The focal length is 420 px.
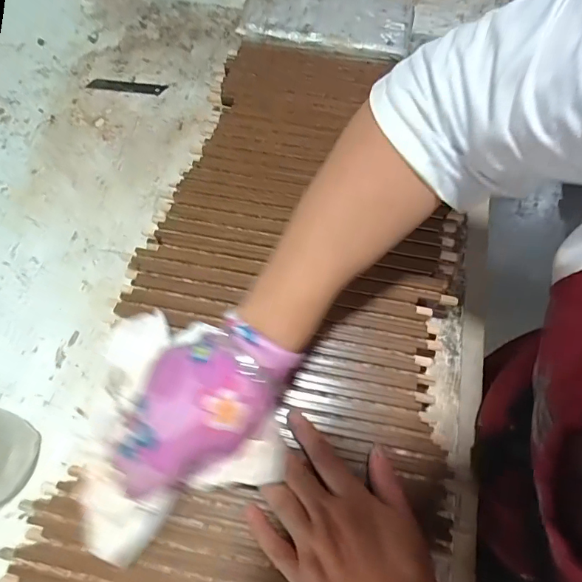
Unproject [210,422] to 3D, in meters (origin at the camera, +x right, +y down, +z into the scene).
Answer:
(-0.051, 0.082, 0.264)

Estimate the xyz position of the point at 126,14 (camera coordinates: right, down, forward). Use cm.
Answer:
(-23.8, -40.0, 61.1)

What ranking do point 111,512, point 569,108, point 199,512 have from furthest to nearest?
point 199,512 → point 111,512 → point 569,108

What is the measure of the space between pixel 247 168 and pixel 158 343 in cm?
20.4

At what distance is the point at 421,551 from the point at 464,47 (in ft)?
0.988

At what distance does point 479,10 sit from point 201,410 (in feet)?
2.284

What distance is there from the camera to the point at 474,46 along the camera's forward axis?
233 mm

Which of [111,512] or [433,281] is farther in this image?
[433,281]

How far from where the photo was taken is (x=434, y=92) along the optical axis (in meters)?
0.243

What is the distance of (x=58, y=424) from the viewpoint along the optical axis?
37.4 centimetres

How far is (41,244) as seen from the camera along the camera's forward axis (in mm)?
450

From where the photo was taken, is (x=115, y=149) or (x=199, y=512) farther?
(x=115, y=149)

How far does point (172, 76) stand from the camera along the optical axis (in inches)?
21.93

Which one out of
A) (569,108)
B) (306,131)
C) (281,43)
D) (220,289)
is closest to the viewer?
(569,108)

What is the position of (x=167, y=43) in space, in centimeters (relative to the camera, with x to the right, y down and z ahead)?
(-17.1, -34.2, 58.4)

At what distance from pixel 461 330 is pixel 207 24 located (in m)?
0.537

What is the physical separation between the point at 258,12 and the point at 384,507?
1.774ft

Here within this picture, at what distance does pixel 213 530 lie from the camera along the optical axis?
300mm

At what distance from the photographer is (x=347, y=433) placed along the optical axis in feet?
1.071

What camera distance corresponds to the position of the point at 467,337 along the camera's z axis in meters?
0.412

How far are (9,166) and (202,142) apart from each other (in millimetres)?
234

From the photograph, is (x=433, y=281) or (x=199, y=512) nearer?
(x=199, y=512)

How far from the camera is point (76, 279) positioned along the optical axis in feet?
1.421
